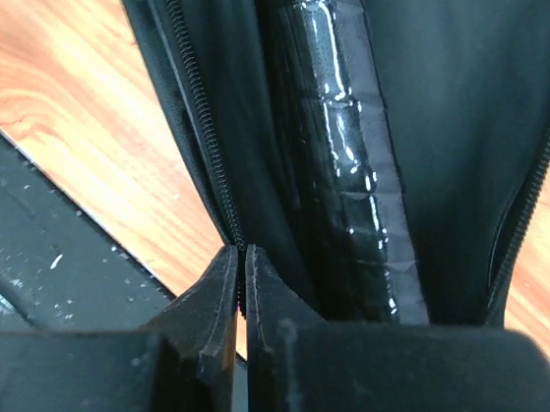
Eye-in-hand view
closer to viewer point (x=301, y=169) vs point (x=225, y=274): point (x=225, y=274)
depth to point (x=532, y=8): 20 cm
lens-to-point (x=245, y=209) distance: 17 cm
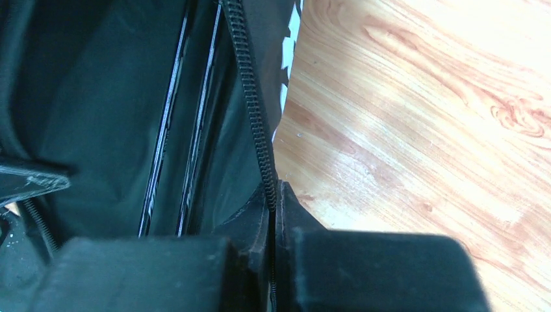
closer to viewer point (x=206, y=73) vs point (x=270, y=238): point (x=270, y=238)
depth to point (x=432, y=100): 23 cm
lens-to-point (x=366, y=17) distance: 23 cm
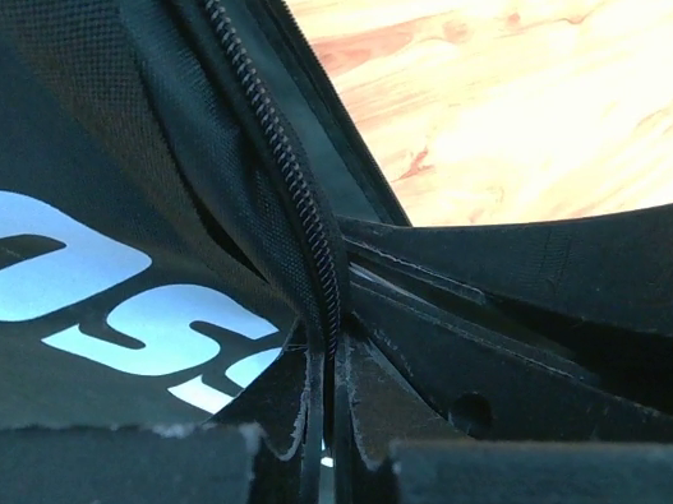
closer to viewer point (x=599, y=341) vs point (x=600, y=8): point (x=599, y=341)
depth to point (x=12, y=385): 20 cm
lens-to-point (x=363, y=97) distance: 26 cm
